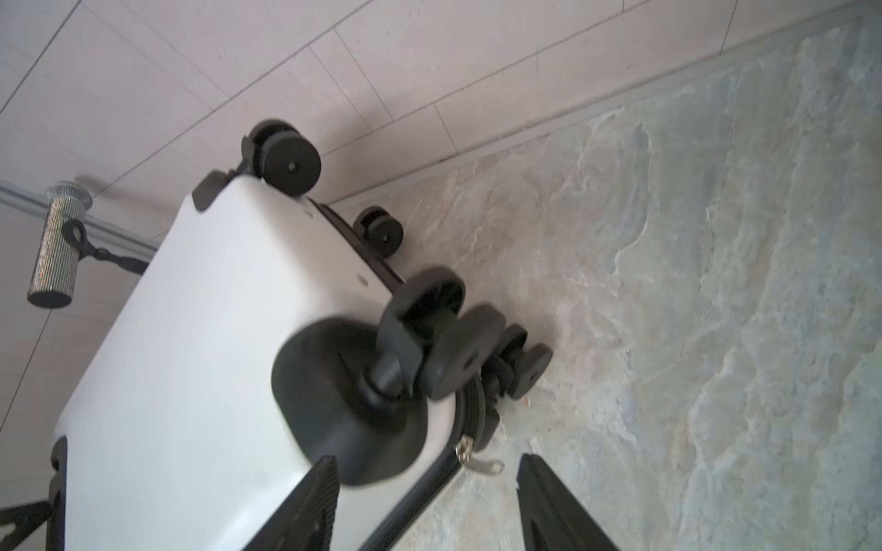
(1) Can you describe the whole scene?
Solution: A white suitcase with black wheels is seen at a tilted angle near a pale panelled or tiled wall. The floor is grey with a marble-like pattern, and a metallic cylindrical object is at the left. Two dark gripper fingers show at the bottom edge.
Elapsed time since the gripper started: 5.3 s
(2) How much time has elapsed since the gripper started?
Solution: 5.3 seconds have elapsed since the gripper started.
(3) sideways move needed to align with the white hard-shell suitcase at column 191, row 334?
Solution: That's 6.6 inches to the left.
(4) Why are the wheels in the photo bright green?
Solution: They aren't green; they're black.
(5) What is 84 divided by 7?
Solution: It's 12.
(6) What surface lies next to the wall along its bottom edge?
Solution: A grey, marble-patterned floor lies next to the wall.
